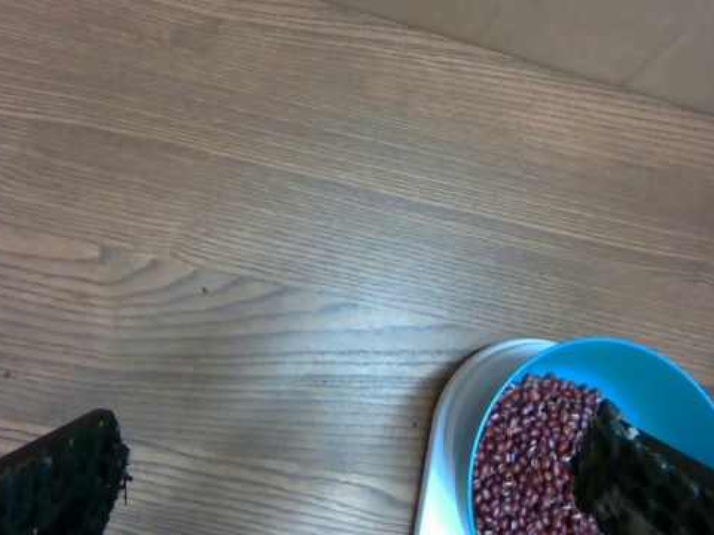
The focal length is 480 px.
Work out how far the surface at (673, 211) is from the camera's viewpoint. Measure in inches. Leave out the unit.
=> 16.9
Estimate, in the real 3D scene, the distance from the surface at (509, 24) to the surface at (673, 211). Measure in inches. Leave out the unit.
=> 8.7
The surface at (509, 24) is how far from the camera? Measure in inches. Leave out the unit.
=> 16.1
